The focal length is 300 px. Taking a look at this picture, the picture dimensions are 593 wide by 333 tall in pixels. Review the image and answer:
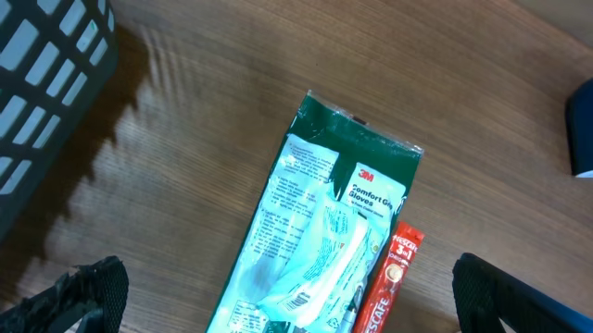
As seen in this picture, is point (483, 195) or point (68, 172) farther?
point (483, 195)

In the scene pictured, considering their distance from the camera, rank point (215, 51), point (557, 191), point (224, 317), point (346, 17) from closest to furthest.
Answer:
point (224, 317), point (215, 51), point (346, 17), point (557, 191)

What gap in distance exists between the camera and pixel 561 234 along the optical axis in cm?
35.5

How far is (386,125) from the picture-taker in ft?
1.079

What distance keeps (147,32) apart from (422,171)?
0.318 m

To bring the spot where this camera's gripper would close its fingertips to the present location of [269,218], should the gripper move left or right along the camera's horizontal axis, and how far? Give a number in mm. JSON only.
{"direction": "left", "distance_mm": 24}

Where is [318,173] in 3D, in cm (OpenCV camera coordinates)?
(2.0, 0.6, 28.9)

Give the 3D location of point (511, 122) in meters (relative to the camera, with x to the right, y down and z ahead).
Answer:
(0.262, -0.055, 0.363)

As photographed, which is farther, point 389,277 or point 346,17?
point 346,17

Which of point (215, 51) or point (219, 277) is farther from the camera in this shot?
point (215, 51)

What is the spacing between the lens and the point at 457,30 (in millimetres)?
366

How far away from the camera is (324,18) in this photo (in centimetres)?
33.2

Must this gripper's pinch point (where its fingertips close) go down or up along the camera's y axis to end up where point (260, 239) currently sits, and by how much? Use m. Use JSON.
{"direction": "down", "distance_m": 0.031}

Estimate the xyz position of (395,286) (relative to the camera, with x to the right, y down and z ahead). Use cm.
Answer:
(9.6, 11.7, 29.3)

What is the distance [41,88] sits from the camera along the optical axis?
18.6 cm

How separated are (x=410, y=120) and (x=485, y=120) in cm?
10.2

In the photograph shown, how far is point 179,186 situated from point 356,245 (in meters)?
0.168

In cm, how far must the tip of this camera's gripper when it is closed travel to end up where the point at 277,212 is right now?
18.3

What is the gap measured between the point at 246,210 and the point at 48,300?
0.221 meters

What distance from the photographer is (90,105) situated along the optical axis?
270 millimetres

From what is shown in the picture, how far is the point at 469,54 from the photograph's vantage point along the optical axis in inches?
14.36

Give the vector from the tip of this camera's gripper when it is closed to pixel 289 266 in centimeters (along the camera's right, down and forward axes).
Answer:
(-0.6, 5.4, 17.0)

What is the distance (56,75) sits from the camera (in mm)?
195

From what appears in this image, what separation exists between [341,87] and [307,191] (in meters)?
0.122

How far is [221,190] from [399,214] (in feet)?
0.587

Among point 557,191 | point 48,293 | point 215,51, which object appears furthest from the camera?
point 557,191

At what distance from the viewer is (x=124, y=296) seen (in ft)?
0.286
